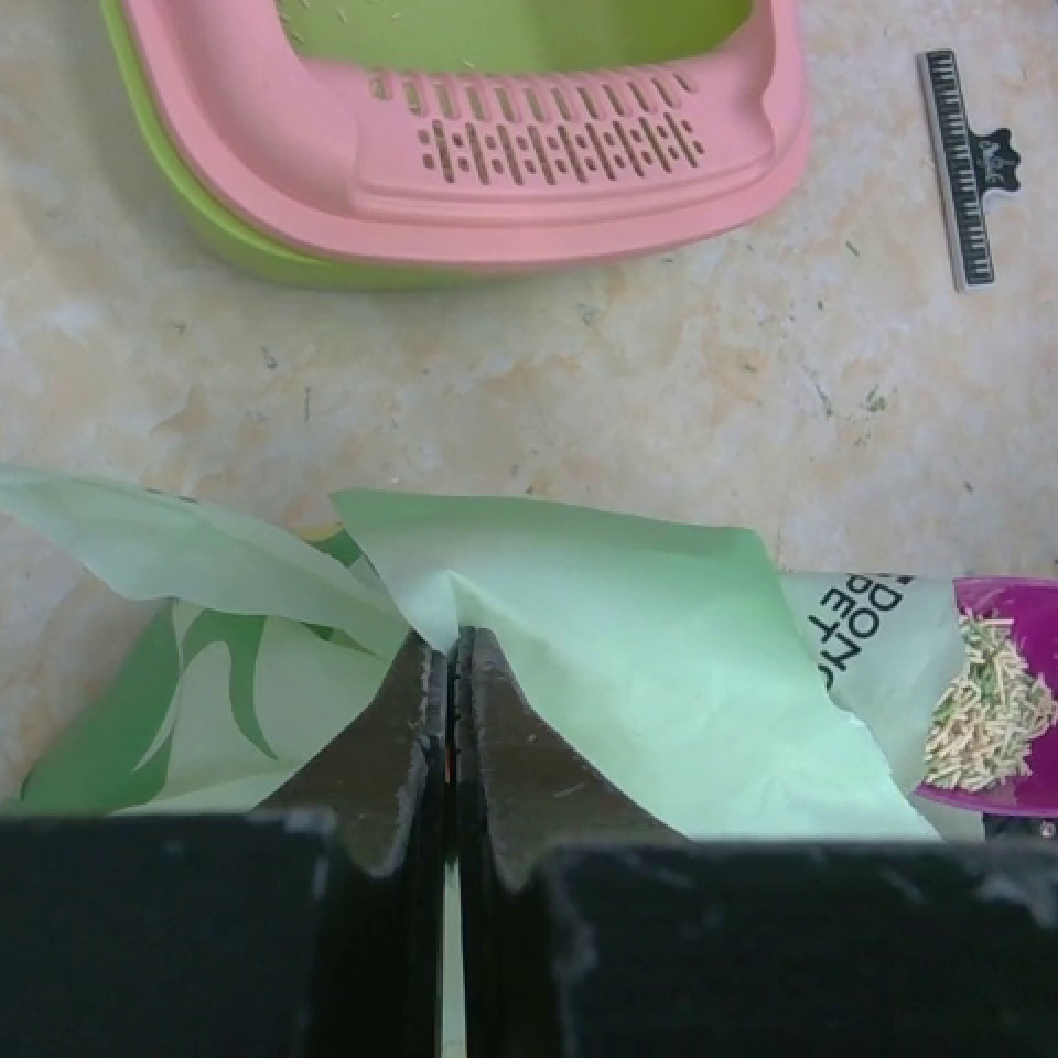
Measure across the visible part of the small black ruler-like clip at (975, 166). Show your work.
Actual size ~ 4.7 cm
Edges: (939, 173), (1019, 159)
Apparent size = sqrt((1019 - 939)**2 + (173 - 159)**2) = 81 px
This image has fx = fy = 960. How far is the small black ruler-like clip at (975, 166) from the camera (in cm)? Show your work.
Depth = focal length * actual size / apparent size = 960 * 4.7 / 81 = 55.7 cm
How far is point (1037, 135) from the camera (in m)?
0.596
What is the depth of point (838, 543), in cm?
48.6
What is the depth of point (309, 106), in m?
0.295
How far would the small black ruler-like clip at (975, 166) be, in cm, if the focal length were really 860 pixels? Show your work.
Depth = focal length * actual size / apparent size = 860 * 4.7 / 81 = 49.9 cm
